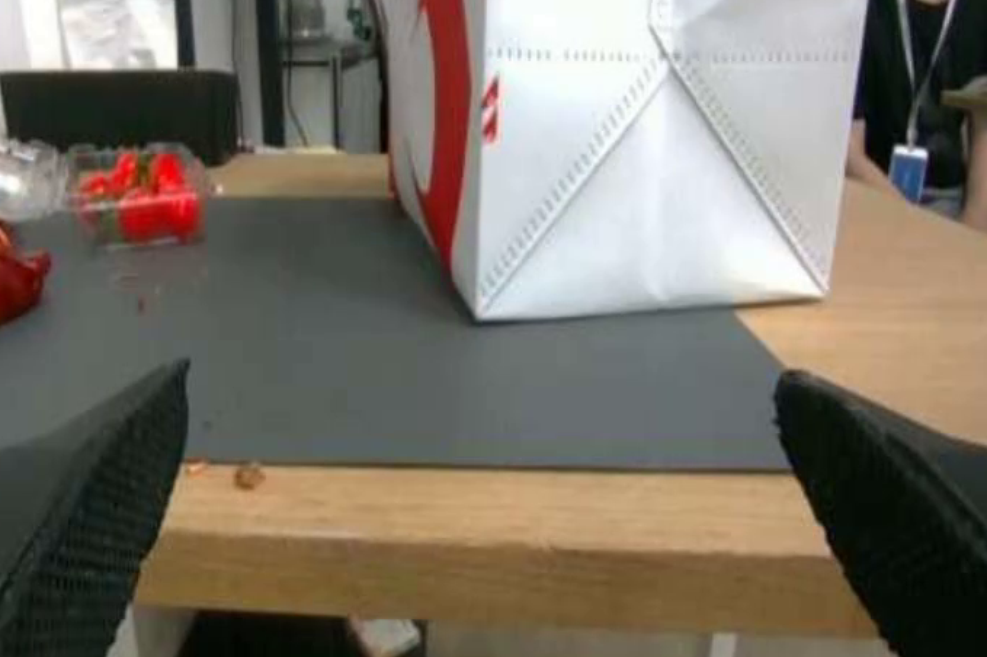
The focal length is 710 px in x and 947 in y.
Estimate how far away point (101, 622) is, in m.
0.091
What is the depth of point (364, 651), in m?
1.276
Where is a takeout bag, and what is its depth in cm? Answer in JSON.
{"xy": [628, 5], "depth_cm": 32.8}
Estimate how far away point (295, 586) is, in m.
0.212
